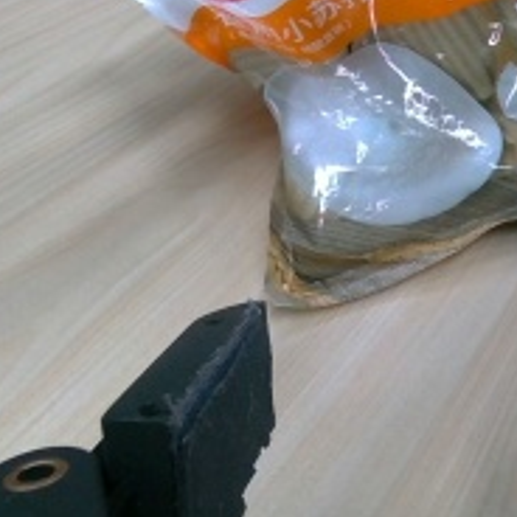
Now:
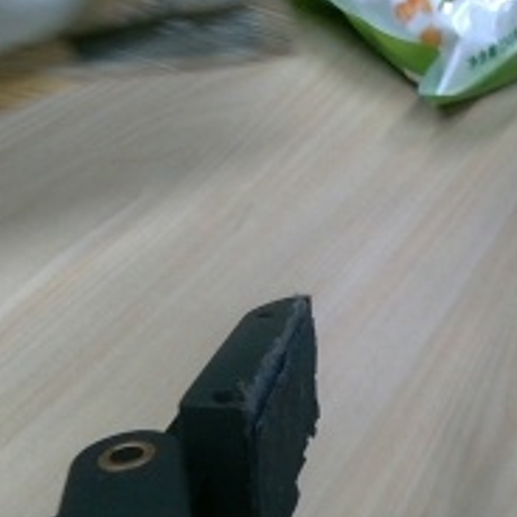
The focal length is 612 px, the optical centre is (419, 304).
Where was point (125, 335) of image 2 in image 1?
hidden
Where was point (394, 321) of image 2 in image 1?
[441, 335]
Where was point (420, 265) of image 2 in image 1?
[464, 281]
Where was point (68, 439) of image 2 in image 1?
hidden
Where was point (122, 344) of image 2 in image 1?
hidden
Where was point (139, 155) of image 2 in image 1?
[194, 181]
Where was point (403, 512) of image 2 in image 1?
out of view
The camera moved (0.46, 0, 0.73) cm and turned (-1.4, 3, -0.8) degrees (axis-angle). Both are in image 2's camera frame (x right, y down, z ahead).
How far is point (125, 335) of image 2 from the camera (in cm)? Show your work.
Match in image 1: hidden, so can't triangulate
Depth by eye ≈ 19.0 cm
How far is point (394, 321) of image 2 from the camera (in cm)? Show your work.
Match in image 1: (441, 335)
Lens distortion: small
Without the rotation = (441, 335) rotated by (1.4, -3, 0.8) degrees = (409, 320)
Shift in x = 409 − 394 = 15 px
Pixels from centre = 409 − 419 = -10 px
Depth = (focal length × move right − pixels from centre × move ahead) / shift = (612 × 0.46 − (-10) × 0.73) / 15 = (281.52 − (-7.3)) / 15 = 288.82 / 15 = 19.3 cm
